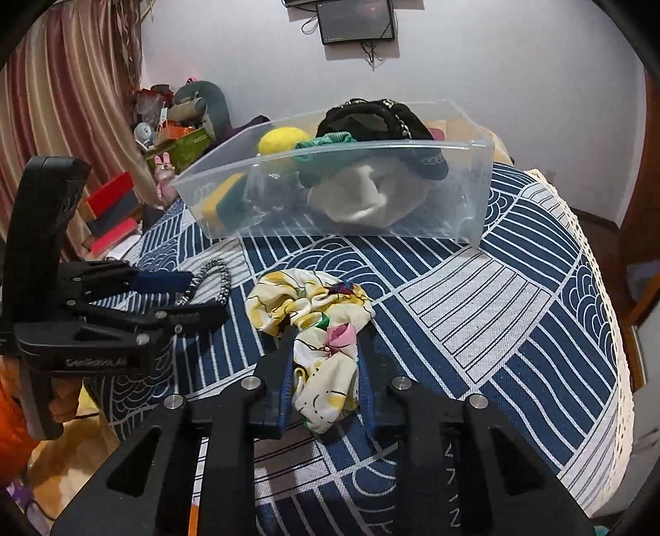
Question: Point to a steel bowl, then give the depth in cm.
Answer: This photo doesn't show any steel bowl.

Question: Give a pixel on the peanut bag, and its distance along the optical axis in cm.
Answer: This image doesn't seem to have a peanut bag in it.

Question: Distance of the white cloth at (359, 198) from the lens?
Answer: approximately 15.9 centimetres

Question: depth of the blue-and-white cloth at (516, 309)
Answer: approximately 11.0 centimetres

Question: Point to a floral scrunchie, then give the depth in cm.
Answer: (314, 330), 11.2 centimetres

